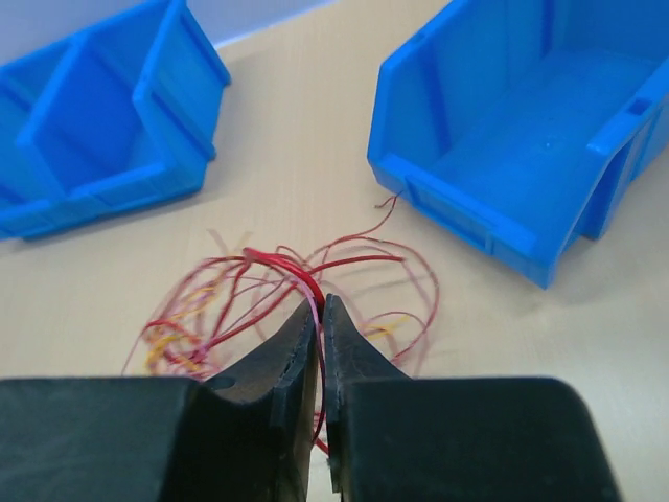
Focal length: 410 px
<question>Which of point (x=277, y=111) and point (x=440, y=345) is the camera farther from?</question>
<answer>point (x=277, y=111)</answer>
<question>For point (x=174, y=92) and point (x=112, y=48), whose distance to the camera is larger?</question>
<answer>point (x=112, y=48)</answer>
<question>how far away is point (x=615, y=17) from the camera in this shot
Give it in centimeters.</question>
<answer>around 32.8 centimeters</answer>
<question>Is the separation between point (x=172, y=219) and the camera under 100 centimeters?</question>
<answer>yes</answer>
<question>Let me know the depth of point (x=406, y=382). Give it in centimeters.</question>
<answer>around 3.4 centimeters</answer>
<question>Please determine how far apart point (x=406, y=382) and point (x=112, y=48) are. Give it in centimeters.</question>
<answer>around 62.9 centimeters</answer>
